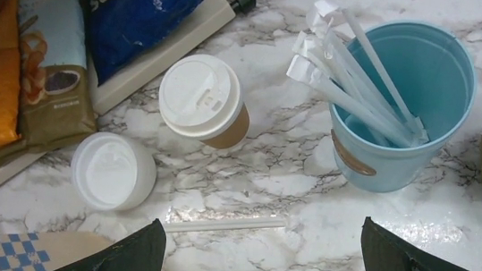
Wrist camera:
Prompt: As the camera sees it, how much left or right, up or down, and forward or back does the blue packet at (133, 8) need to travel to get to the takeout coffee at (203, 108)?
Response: 3.8 inches right, 5.3 inches down, 2.6 inches back

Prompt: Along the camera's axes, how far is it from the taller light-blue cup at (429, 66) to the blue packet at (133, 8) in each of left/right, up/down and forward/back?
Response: 11.7 inches left, 4.3 inches up, 4.6 inches forward

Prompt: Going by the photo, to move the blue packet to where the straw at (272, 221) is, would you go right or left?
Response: right

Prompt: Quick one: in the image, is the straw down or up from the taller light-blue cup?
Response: down

